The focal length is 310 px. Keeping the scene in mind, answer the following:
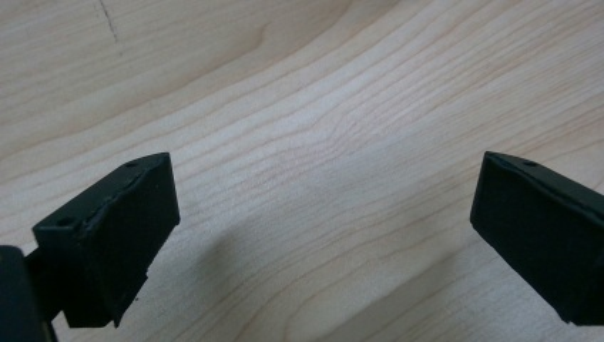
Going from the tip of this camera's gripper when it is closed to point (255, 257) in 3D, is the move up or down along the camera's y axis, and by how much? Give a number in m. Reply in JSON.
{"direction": "down", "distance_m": 0.028}

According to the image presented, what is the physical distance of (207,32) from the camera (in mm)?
157

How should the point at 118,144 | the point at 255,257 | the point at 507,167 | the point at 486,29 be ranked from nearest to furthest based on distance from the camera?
the point at 507,167 < the point at 255,257 < the point at 118,144 < the point at 486,29

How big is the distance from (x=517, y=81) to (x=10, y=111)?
0.226 meters

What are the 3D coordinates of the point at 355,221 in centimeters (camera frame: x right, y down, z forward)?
(1.9, 1.8, 11.0)

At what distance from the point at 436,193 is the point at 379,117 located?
3.8cm

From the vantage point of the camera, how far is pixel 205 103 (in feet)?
0.444

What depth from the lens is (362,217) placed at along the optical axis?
0.111 metres

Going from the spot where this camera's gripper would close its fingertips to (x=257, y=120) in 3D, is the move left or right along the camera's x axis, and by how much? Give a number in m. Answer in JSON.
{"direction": "left", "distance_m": 0.029}

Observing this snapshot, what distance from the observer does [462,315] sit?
96 millimetres

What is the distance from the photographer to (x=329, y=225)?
0.360 feet

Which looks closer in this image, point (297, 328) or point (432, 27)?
point (297, 328)

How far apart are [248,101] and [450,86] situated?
8.9 cm

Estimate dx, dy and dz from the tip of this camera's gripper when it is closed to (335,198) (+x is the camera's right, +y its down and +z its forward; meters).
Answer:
(0.002, 0.008, 0.003)

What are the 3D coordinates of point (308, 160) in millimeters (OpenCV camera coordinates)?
(2, -4, 122)

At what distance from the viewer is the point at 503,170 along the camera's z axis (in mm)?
78

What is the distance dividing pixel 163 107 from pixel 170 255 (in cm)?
6.6

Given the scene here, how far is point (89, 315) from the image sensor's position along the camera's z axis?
0.198ft

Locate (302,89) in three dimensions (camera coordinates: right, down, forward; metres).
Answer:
(0.000, -0.036, 0.137)

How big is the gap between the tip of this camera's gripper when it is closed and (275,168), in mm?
22

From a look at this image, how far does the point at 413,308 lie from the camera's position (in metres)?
0.097

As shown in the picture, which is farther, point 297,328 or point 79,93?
point 79,93

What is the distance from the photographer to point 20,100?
0.459 feet

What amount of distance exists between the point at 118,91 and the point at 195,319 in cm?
10.6

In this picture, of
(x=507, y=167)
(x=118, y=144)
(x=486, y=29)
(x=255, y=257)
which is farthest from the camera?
(x=486, y=29)

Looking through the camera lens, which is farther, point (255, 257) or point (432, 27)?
point (432, 27)
